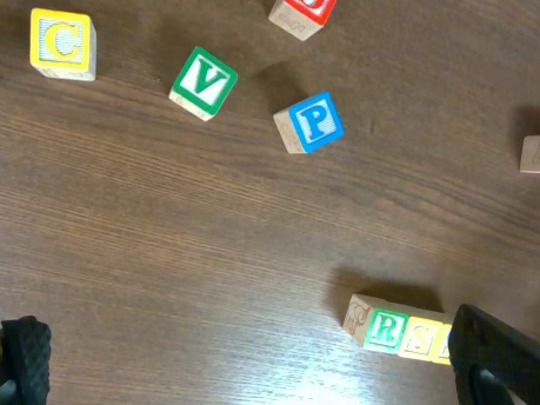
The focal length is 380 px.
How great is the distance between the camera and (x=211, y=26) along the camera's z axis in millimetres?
250

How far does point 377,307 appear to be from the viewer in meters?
0.278

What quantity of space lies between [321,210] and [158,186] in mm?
119

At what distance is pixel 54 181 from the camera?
22.9cm

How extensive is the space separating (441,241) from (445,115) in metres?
0.101

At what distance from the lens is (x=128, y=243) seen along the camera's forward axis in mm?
246

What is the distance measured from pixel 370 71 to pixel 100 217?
0.715 ft

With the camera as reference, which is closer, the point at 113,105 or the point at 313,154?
the point at 113,105

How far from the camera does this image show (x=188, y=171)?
0.254 metres

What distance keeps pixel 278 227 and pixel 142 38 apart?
156mm

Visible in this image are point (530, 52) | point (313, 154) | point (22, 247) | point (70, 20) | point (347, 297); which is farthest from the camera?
point (530, 52)

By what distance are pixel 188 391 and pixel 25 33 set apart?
0.258 meters

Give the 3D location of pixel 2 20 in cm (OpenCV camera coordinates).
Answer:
(-15.8, -10.8, 21.1)

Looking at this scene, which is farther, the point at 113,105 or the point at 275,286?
the point at 275,286

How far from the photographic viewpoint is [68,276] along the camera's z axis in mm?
236

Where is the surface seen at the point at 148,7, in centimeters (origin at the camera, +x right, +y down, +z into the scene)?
(-7.7, -12.4, 23.6)

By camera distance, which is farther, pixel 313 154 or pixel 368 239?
pixel 368 239

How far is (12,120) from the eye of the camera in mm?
218

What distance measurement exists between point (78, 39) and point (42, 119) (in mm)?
57

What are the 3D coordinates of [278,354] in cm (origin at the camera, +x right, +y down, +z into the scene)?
(0.6, 11.4, 28.7)

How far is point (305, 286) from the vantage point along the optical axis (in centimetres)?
28.9

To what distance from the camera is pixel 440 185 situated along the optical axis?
318 mm

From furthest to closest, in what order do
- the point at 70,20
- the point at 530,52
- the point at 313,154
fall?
the point at 530,52 → the point at 313,154 → the point at 70,20
